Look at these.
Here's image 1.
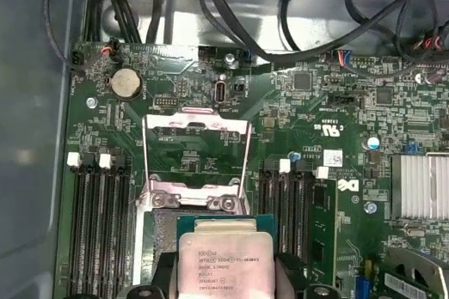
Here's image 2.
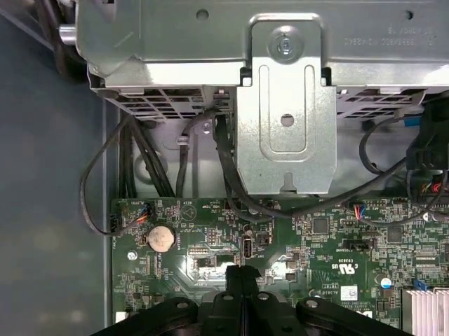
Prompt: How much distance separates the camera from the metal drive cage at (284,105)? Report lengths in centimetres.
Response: The metal drive cage at (284,105) has a depth from the camera of 13.4 centimeters.

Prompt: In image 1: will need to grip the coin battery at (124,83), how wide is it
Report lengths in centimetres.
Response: The breadth of the coin battery at (124,83) is about 2.2 centimeters.

